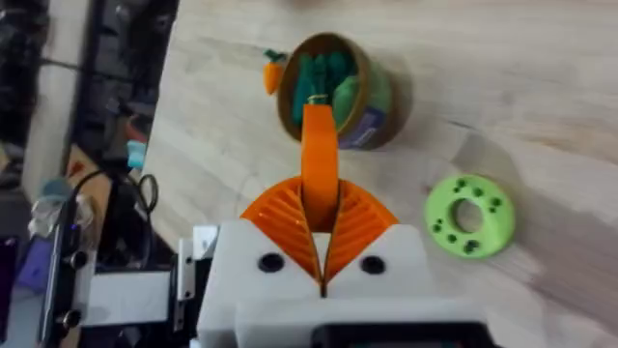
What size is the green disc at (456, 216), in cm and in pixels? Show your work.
Actual span: about 8.8 cm
Endpoints: (425, 216), (514, 216)
Apparent span = 514 - 425 = 89 px
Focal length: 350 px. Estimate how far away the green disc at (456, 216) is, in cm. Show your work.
Distance from the camera = focal length * actual span / apparent span = 350 * 8.8 / 89 = 34.6 cm
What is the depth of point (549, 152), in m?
0.345
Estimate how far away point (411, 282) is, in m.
0.118
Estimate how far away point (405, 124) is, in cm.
45.2
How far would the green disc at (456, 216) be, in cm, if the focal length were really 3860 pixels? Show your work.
Distance from the camera = focal length * actual span / apparent span = 3860 * 8.8 / 89 = 381.7 cm
